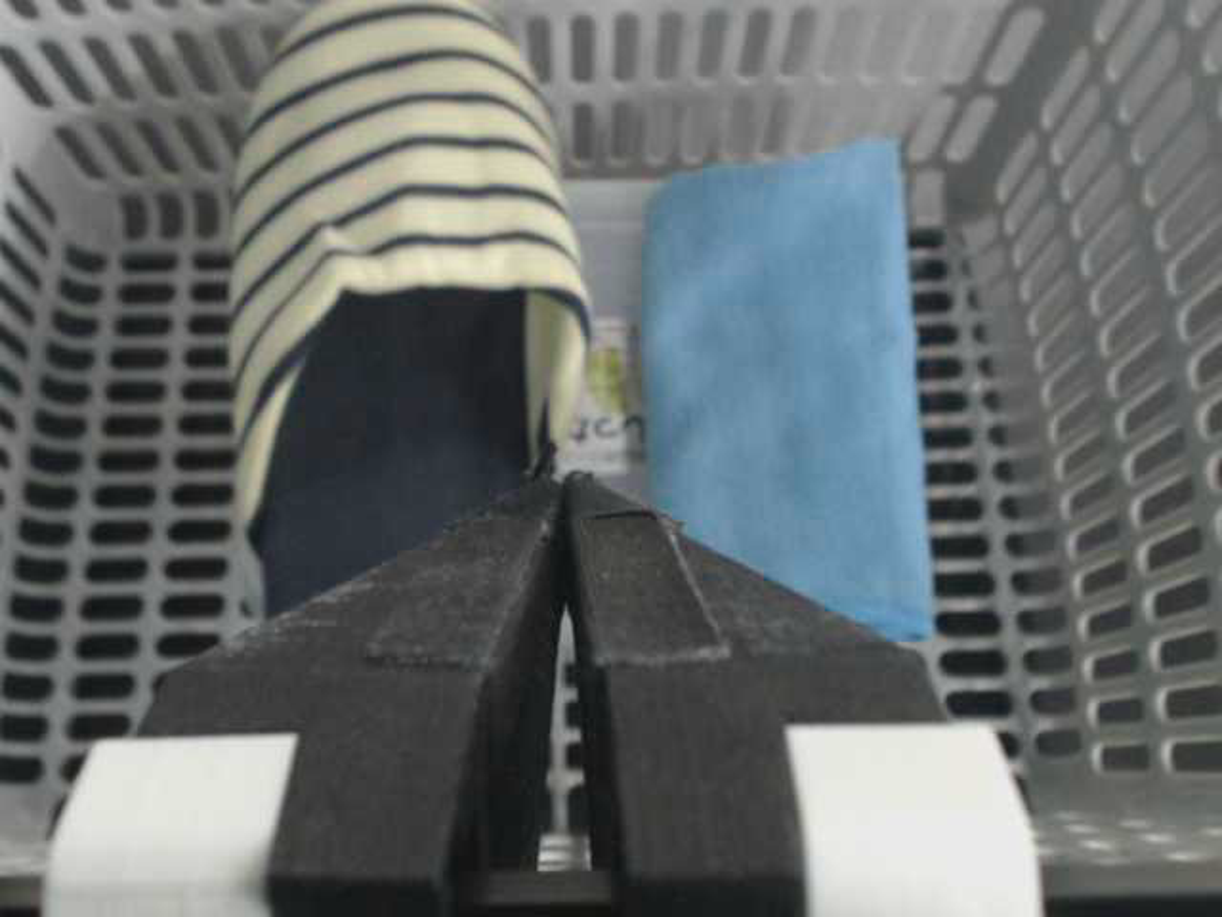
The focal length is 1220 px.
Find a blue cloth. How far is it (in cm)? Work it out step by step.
Pixel: (778, 339)
Opposite edges: (647, 408), (915, 388)
Apparent size = sqrt((915 - 647)**2 + (408 - 388)**2) = 269 px
True size ~ 7.7 cm
Depth = focal length * true size / apparent size = 1220 * 7.7 / 269 = 34.9 cm
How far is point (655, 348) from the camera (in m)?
0.36
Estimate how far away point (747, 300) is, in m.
0.36
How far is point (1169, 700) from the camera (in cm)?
36.9
